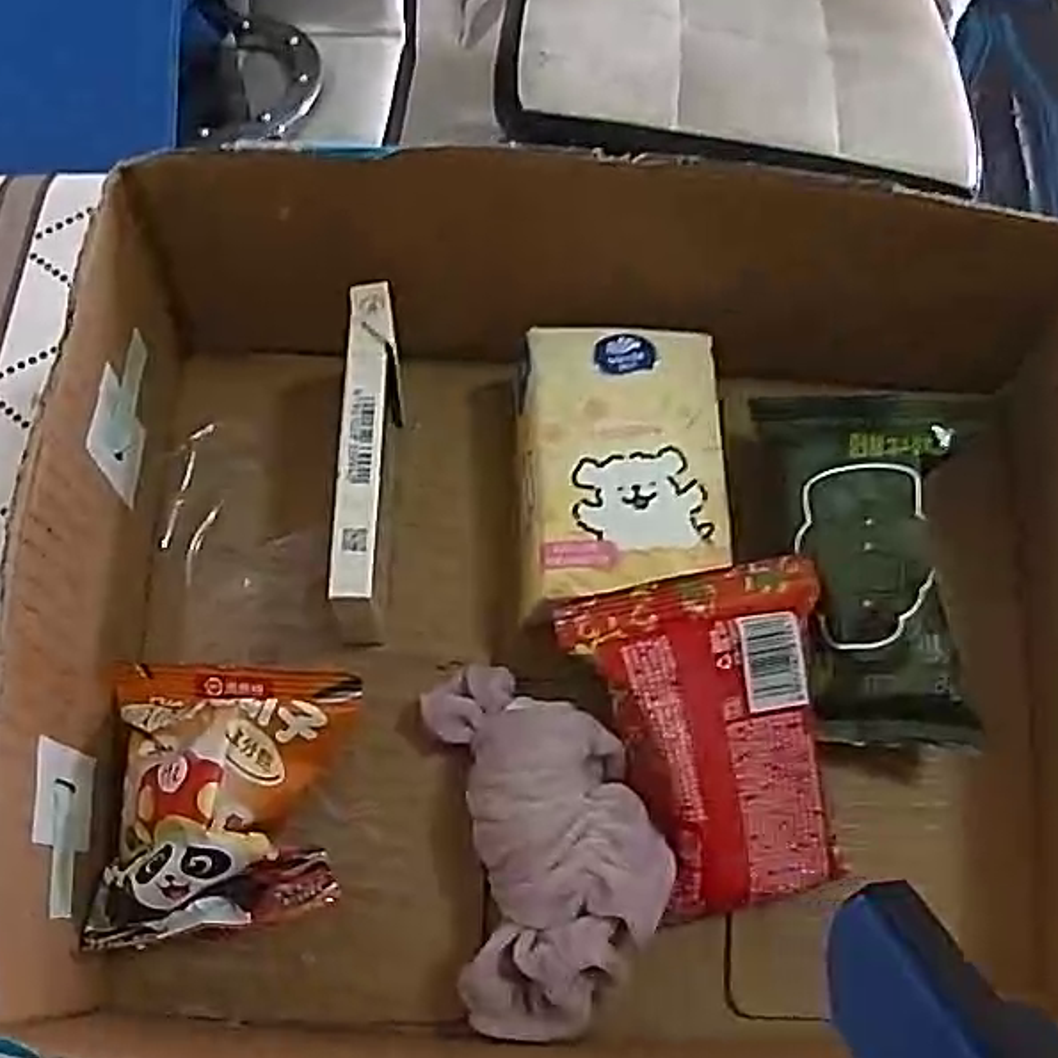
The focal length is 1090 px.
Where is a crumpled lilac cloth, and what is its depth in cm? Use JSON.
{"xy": [548, 856], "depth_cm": 30.7}
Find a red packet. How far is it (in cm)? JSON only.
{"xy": [726, 740], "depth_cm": 31.7}
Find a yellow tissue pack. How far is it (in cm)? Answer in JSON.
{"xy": [628, 464], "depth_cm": 34.3}
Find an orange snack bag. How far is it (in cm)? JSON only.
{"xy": [210, 802], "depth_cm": 29.8}
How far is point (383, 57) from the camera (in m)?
0.86
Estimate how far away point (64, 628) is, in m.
0.30
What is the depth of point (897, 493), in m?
0.33
